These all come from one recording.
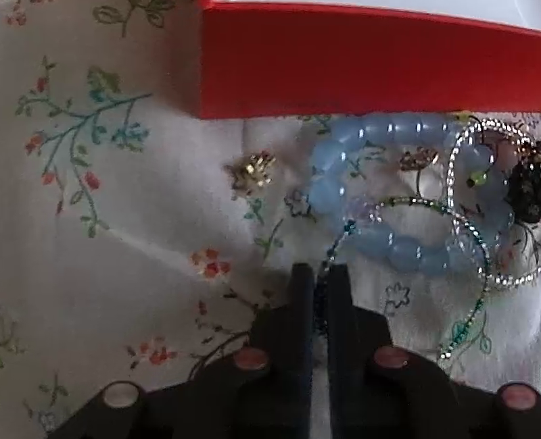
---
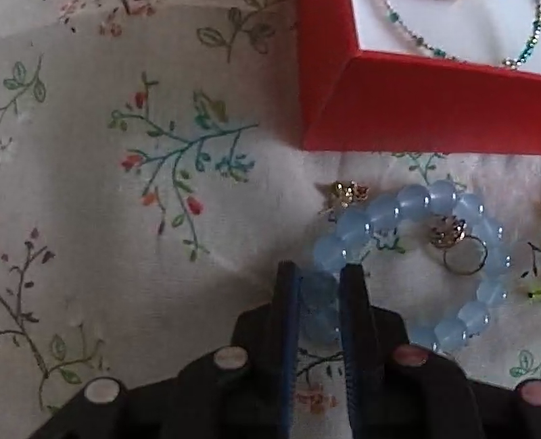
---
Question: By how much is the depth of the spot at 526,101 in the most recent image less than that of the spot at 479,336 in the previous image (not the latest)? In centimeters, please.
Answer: 4 cm

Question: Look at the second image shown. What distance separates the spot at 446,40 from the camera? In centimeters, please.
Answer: about 11 cm

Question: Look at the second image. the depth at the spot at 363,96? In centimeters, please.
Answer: about 10 cm

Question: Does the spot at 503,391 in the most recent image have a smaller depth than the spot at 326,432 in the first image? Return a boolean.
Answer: true

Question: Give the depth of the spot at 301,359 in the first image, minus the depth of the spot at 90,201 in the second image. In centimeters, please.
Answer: -4 cm

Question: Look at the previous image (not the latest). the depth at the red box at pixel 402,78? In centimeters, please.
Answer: about 11 cm

